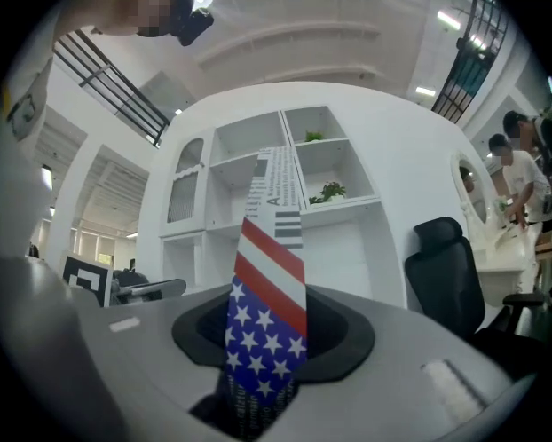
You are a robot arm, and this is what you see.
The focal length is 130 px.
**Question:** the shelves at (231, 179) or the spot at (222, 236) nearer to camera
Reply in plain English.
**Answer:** Between the shelves at (231, 179) and the spot at (222, 236), the lens is nearest to the spot at (222, 236).

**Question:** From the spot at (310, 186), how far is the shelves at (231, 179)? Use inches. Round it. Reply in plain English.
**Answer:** A straight line from the spot at (310, 186) to the shelves at (231, 179) would be 18in long.

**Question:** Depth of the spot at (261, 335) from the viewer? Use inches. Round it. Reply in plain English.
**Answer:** The picture puts the spot at (261, 335) at a depth of 3in.

